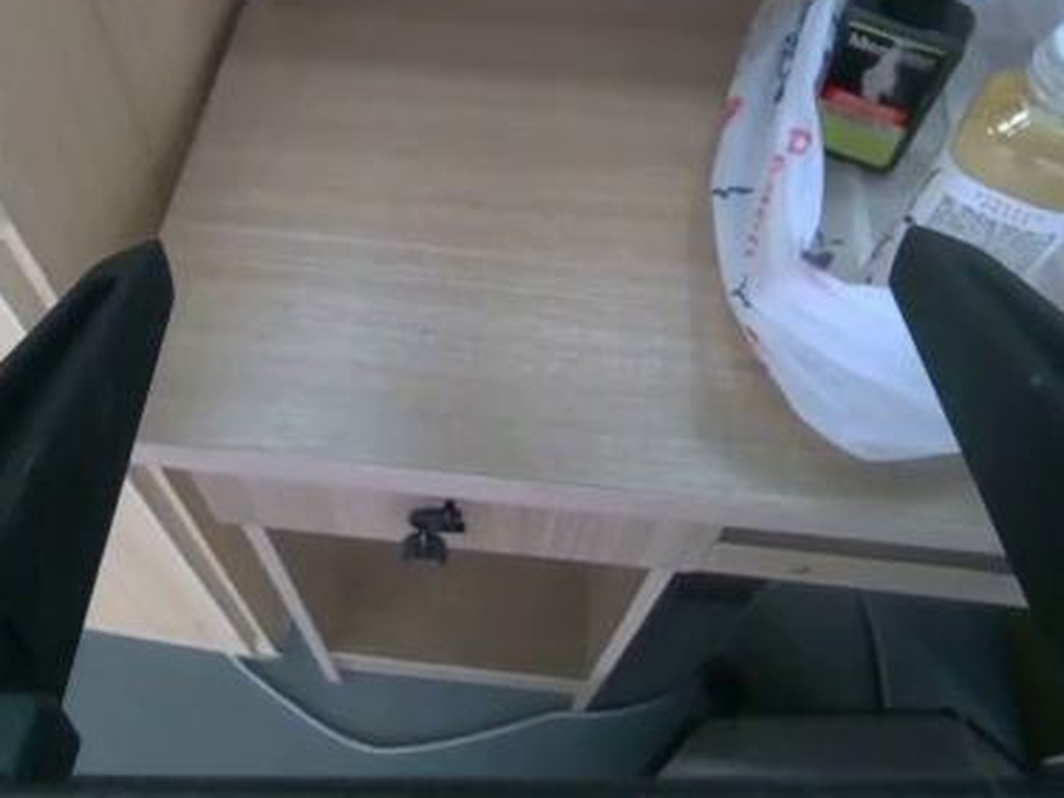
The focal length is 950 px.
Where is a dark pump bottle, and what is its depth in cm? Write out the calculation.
Position in the image: (904, 21)
Opposite edges: (840, 25), (952, 70)
Size in pixels = √((952 − 840)² + (70 − 25)²) = 121 px
Actual size ≈ 6.1 cm
Distance = focal length × actual size / size in pixels = 950 × 6.1 / 121 = 47.9 cm
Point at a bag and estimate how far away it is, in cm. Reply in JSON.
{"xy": [802, 207], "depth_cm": 41.0}
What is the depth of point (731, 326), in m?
0.493
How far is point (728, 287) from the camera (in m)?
0.462
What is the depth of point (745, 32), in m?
0.624
